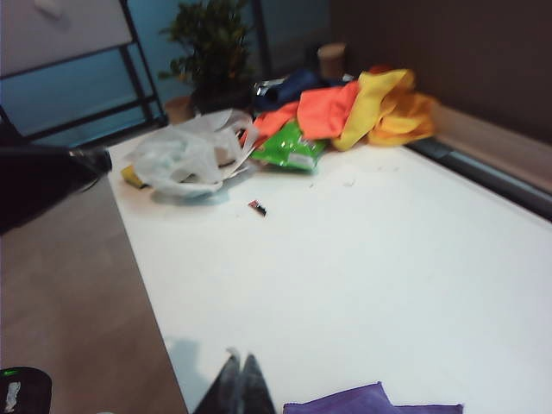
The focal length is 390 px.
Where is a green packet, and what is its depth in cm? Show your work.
Pixel: (286, 150)
Edge pixels: (270, 138), (317, 161)
Size in the image = √((317 − 270)² + (161 − 138)²) = 52 px
Real size ≈ 10.7 cm
Depth = focal length × real size ÷ size in the image = 390 × 10.7 ÷ 52 = 80.2 cm
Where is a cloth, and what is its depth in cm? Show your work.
Pixel: (388, 108)
Edge pixels: (377, 73), (384, 145)
Size in the image = √((384 − 377)² + (145 − 73)²) = 72 px
Real size ≈ 14.3 cm
Depth = focal length × real size ÷ size in the image = 390 × 14.3 ÷ 72 = 77.5 cm
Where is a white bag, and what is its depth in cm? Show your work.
Pixel: (177, 159)
Edge pixels: (138, 176), (256, 138)
Size in the image = √((256 − 138)² + (176 − 138)²) = 124 px
Real size ≈ 24.1 cm
Depth = focal length × real size ÷ size in the image = 390 × 24.1 ÷ 124 = 75.8 cm
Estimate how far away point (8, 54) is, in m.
2.197
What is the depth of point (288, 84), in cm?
90.1
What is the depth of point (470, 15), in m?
0.683
